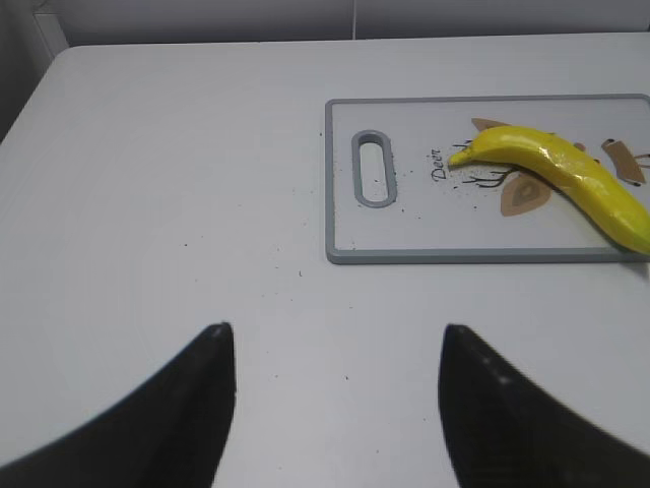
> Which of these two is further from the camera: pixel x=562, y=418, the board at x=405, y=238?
It would be the board at x=405, y=238.
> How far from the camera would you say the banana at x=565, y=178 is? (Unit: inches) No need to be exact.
I'd estimate 18 inches.
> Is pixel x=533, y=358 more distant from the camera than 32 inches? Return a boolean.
false
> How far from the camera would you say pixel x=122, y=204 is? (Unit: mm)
It's about 472 millimetres away.
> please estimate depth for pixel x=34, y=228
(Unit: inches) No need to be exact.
Estimated at 18 inches.
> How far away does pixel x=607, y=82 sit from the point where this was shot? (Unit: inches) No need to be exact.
23 inches or so.
